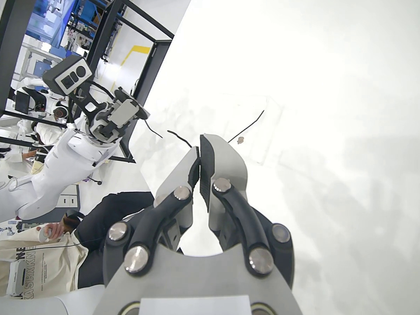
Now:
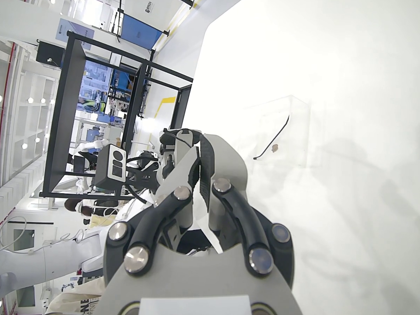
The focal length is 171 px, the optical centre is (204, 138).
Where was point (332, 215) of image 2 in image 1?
[274, 212]
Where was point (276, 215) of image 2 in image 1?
hidden
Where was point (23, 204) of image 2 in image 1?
out of view
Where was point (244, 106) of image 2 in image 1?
[221, 87]
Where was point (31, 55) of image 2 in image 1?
out of view
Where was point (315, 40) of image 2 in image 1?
[309, 42]
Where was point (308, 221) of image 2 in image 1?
hidden
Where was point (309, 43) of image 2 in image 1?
[303, 44]
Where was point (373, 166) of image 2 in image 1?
[320, 181]
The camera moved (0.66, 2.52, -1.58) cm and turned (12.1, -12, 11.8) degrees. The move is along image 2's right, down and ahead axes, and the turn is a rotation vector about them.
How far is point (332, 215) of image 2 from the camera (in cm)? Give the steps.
Match in image 1: (274, 212)
Lens distortion: too large to triangulate
Estimated depth ≈ 19.1 cm
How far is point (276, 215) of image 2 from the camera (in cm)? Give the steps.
Match in image 1: hidden, so can't triangulate
Estimated depth ≈ 25.2 cm
